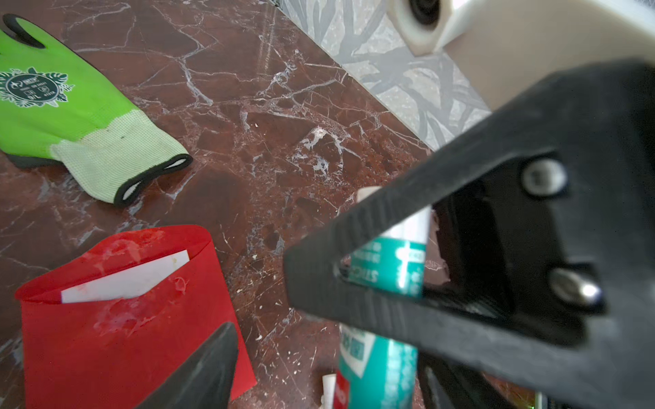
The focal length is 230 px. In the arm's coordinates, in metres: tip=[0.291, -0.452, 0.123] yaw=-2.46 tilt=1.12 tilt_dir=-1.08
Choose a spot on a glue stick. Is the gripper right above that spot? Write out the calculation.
Glue stick: pixel (389, 269)
Going straight down, the gripper lands at: (326, 333)
Gap right in the image ≈ 0.000 m
Gap up in the image ≈ 0.009 m
Image right, in the arm's axes = (cos(yaw), sin(yaw)) = (cos(-2.46), sin(-2.46)) = (-0.777, -0.630)
Image up, in the arm's axes = (-sin(yaw), cos(yaw)) = (0.630, -0.777)
Move = gap right × image right + gap up × image up = 0.000 × (-0.777, -0.630) + 0.009 × (0.630, -0.777) = (0.006, -0.007) m
New position = tip + move = (0.291, -0.452) + (0.006, -0.007) = (0.297, -0.459) m
Distance to move = √(0.006² + (-0.007)²) = 0.009 m
Lined up (within 0.02 m)? 0.009 < 0.02, so yes
